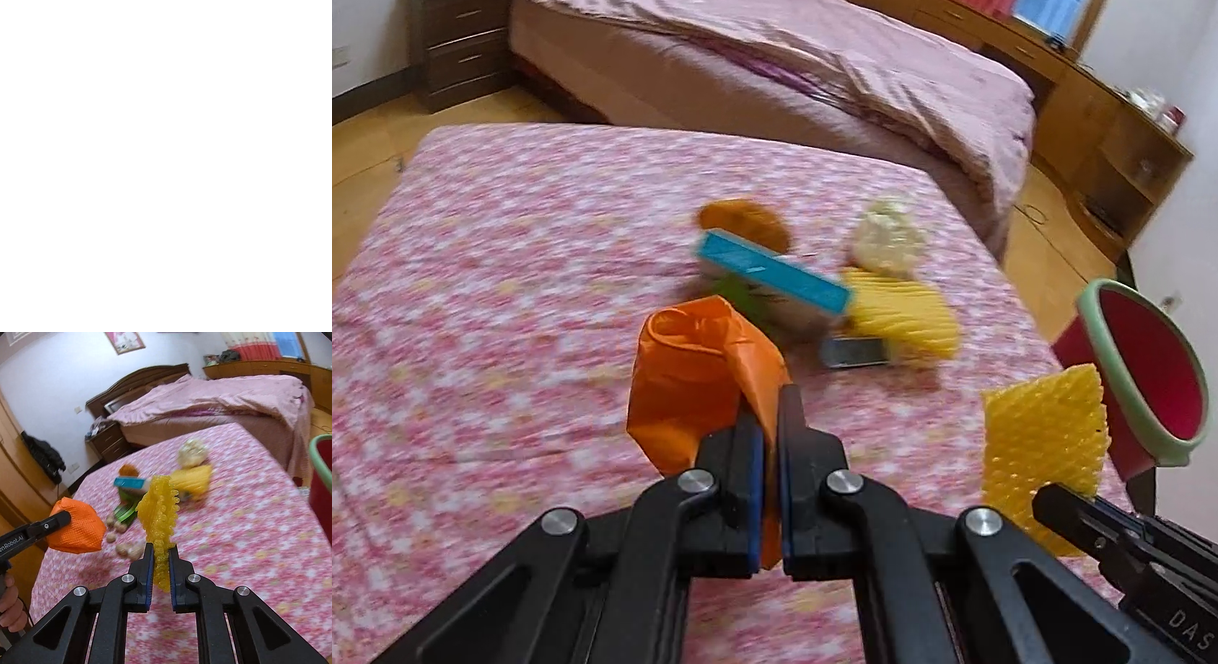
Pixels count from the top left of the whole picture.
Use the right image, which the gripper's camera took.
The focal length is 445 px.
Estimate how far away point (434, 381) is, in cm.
18.0
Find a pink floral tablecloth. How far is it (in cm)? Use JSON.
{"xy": [494, 309], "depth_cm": 22.4}
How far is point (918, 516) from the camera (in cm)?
7.2
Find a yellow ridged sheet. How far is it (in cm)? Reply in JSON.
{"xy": [904, 318], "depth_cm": 26.2}
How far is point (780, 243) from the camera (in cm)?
25.4
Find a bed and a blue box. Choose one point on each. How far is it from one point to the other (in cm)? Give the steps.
Bed: pixel (782, 41), depth ~ 97.1 cm
Blue box: pixel (775, 271), depth ~ 23.8 cm
Gap in the image plane ~ 57.4 cm
Depth gap = 97.1 - 23.8 = 73.3 cm
Distance = sqrt(gap in the image plane**2 + depth gap**2) = sqrt(57.4**2 + 73.3**2) = 93.1 cm
